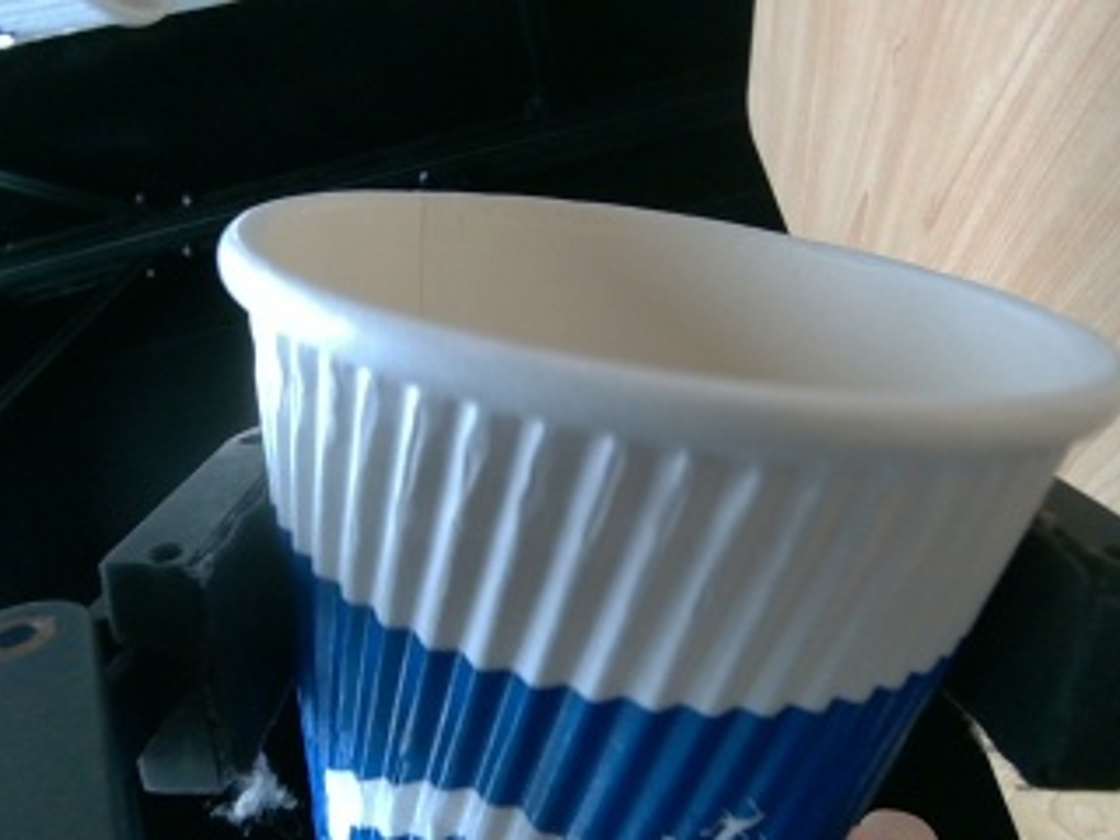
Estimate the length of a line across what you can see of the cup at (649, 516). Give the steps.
Real size ≈ 6.1 cm
Edge pixels: (278, 516), (1030, 516)
Size in pixels = 1030 − 278 = 752 px
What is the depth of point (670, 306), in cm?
12.2
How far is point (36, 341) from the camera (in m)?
1.46
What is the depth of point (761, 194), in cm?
134.9
